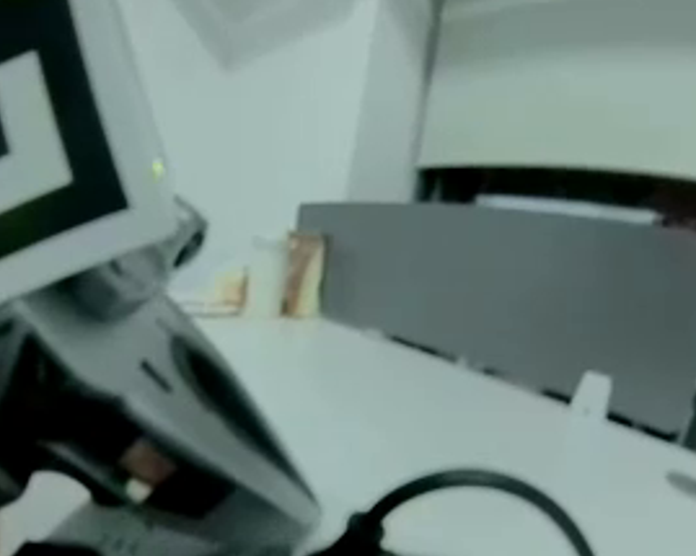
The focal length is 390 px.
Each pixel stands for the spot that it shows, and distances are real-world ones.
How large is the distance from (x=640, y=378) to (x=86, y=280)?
0.544 m

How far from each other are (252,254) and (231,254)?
58.9 centimetres

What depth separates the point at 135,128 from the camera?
0.083 meters

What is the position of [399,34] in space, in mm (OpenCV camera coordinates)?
(135, -640, 981)

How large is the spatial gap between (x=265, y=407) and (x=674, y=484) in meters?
0.411

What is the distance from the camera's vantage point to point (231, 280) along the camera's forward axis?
0.902 meters

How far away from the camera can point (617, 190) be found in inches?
32.08

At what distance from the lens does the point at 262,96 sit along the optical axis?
1274mm

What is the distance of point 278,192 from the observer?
114.1 cm

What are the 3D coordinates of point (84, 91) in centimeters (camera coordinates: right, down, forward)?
(-5.7, -4.4, 7.6)

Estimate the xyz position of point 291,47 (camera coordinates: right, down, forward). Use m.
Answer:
(-0.171, -0.734, 1.189)

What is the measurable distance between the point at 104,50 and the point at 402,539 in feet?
0.804

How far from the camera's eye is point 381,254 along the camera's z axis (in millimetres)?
732

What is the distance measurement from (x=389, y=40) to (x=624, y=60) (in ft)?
1.790

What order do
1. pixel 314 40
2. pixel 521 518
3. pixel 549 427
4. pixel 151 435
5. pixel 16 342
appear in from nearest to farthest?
1. pixel 16 342
2. pixel 151 435
3. pixel 521 518
4. pixel 549 427
5. pixel 314 40

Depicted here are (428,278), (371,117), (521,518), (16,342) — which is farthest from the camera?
(371,117)

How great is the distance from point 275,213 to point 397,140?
0.392 metres

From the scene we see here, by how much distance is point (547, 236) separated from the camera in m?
0.517

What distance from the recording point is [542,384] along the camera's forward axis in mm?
496

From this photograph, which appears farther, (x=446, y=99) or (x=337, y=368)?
(x=446, y=99)

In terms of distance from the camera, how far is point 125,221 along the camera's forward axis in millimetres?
82

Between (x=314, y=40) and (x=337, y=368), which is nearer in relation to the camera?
(x=337, y=368)

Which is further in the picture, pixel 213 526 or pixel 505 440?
pixel 505 440
